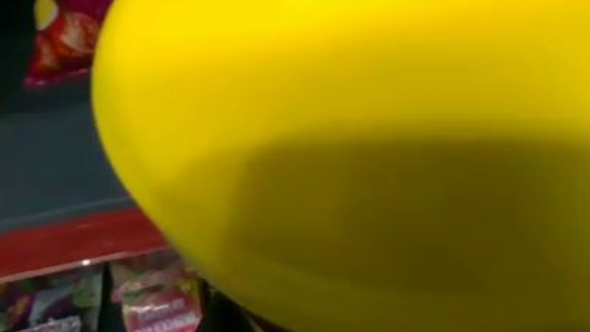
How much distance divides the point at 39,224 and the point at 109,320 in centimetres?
44.1

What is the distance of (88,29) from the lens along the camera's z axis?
1.570ft

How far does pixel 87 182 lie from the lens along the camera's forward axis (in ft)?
1.339

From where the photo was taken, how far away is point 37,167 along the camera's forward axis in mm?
429

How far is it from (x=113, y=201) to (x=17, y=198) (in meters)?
0.079

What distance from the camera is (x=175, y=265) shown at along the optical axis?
0.795m

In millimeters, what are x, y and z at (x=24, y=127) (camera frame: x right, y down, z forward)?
(-240, -33, 470)

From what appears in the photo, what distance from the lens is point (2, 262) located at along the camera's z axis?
391mm

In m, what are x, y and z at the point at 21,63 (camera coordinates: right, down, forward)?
(-0.277, -0.104, 0.542)

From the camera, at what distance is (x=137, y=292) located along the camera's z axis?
0.756 meters

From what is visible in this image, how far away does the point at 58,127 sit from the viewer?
46.5 centimetres

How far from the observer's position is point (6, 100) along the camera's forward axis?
50.4 centimetres

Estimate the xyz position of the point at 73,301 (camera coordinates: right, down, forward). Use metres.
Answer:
(-0.344, 0.214, 0.790)

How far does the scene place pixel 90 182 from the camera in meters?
0.408
